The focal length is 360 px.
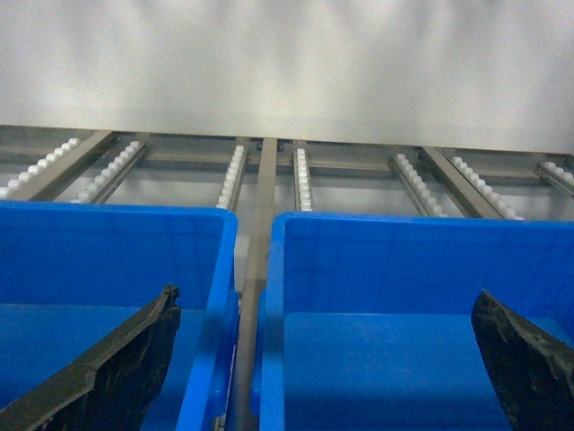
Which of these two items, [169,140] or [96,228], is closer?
[96,228]

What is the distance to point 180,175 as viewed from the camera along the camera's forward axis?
1.032 metres

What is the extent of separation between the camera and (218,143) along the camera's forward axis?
1.013 m

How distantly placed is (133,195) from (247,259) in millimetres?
650

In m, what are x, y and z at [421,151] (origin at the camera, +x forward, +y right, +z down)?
(1.013, 0.361, -0.212)

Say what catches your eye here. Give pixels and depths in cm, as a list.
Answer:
- roller rack (297, 175): 88.9 cm

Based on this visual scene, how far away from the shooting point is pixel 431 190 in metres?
0.976

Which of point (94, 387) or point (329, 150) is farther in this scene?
point (329, 150)

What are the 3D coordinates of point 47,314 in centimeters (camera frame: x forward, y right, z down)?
(47.1, -31.8, 11.4)

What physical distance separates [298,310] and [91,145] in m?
0.728

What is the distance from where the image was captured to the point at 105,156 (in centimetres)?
95.2

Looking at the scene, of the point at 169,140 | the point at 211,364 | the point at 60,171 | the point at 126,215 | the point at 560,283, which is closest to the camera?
the point at 211,364

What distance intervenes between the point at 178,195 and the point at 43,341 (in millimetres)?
664

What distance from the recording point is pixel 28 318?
46.7 centimetres

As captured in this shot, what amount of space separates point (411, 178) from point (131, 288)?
0.709 metres

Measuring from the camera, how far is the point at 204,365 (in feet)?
0.833

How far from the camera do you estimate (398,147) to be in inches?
40.50

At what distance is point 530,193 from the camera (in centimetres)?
109.0
